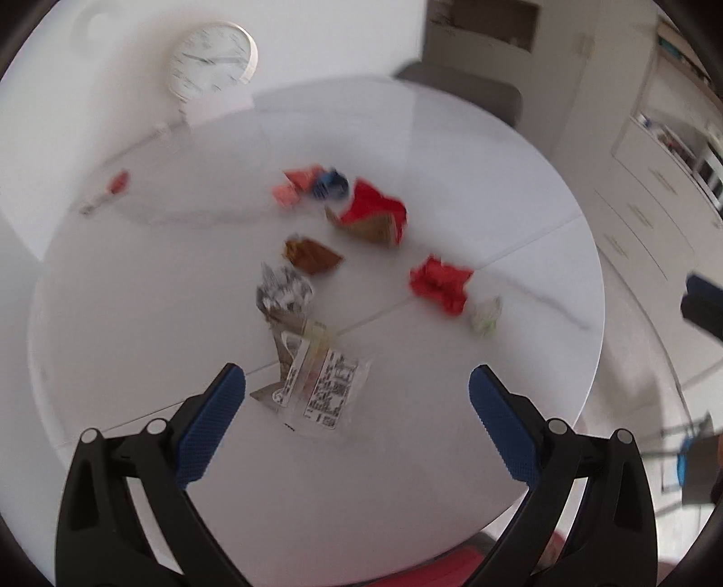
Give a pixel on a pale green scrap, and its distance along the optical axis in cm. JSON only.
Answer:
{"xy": [486, 315], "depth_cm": 26.5}

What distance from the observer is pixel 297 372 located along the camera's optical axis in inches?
8.50

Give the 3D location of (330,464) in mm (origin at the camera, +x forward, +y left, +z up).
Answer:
(211, 23, -149)

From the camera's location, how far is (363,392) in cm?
24.6

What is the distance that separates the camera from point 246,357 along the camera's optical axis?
0.852ft

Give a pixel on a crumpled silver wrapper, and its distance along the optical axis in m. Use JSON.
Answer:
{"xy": [285, 294], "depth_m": 0.251}

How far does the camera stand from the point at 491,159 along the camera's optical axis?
1.538ft

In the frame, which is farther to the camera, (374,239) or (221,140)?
(221,140)

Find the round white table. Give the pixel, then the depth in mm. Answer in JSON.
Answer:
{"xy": [452, 149], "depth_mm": 474}

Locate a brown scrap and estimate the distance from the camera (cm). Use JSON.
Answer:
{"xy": [312, 256], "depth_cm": 30.5}

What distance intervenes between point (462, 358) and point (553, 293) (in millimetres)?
176

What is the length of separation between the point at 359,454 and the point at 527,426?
188 mm

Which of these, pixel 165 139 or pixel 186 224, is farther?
pixel 165 139

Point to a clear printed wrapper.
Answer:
(323,384)

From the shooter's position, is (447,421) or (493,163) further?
(493,163)

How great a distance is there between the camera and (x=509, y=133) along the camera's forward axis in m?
0.559

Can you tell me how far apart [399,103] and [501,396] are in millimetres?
745

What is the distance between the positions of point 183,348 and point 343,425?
0.625 ft

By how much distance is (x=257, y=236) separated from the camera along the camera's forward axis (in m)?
0.342

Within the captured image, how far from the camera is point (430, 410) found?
237 mm

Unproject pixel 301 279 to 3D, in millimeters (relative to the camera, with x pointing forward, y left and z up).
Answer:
(264, 53, 14)

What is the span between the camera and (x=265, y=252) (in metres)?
0.328

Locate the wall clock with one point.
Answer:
(210, 59)
